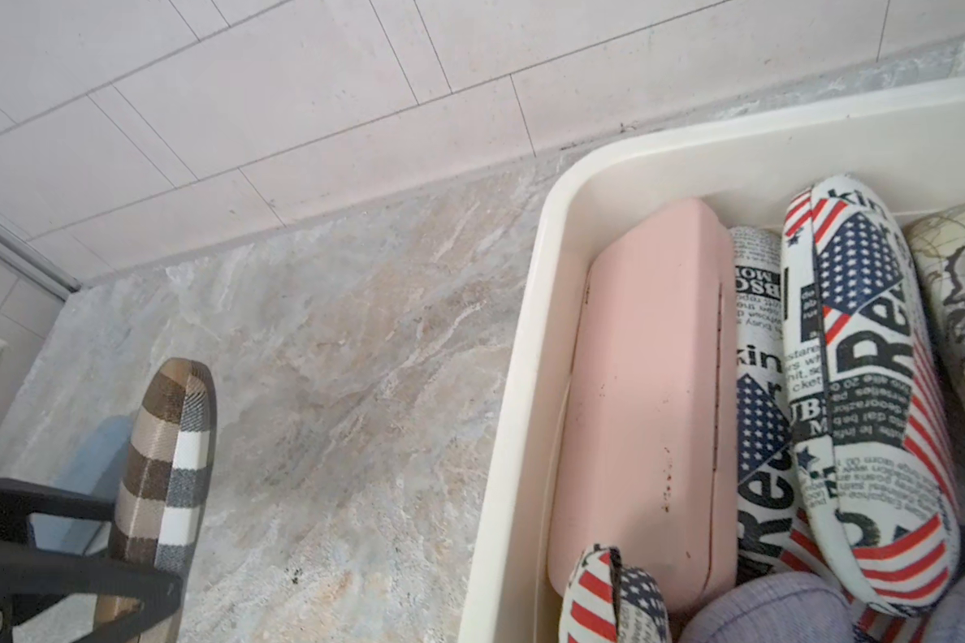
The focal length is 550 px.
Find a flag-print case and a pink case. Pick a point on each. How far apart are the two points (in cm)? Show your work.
Flag-print case: at (869, 433), depth ≈ 16.8 cm
Pink case: at (646, 484), depth ≈ 19.2 cm
Gap in the image plane ≈ 6.5 cm
Depth gap = 19.2 - 16.8 = 2.4 cm
Straight-line distance = √(gap in the image plane² + depth gap²) = √(6.5² + 2.4²) = 6.9 cm
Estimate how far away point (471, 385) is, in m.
0.45
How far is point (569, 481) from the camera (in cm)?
22.7
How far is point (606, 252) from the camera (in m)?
0.27
